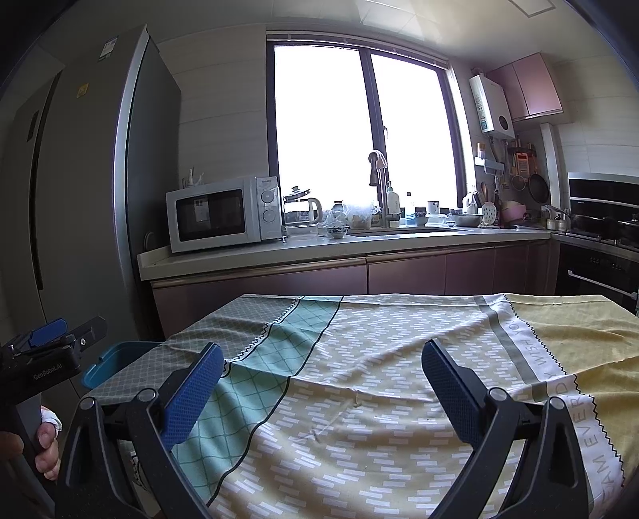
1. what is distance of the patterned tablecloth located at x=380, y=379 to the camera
Roughly 25.2 centimeters
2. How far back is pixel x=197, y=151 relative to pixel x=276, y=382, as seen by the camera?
Roughly 81.6 centimeters
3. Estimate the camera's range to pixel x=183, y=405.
Roughly 7.0 centimeters
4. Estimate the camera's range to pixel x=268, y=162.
Roughly 118.4 centimeters
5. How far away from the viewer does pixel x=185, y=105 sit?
Roughly 97.3 centimeters
